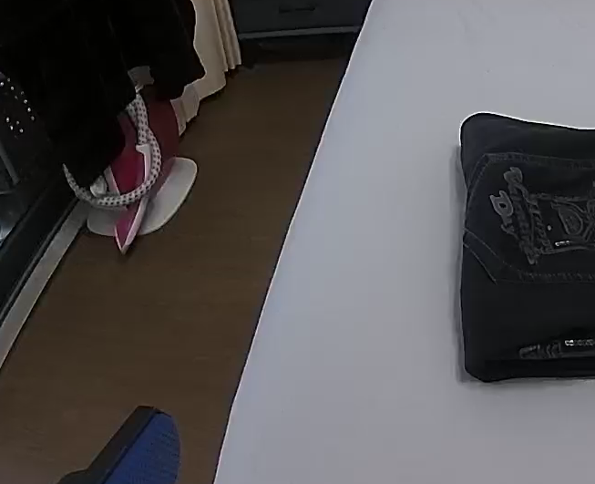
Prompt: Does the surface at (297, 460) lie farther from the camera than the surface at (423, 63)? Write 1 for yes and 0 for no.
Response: 0

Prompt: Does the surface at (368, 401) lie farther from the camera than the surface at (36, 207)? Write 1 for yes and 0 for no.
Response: 0

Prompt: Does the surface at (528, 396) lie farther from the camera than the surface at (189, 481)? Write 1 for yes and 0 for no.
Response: 0

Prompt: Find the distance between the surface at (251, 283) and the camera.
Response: 126.7 cm

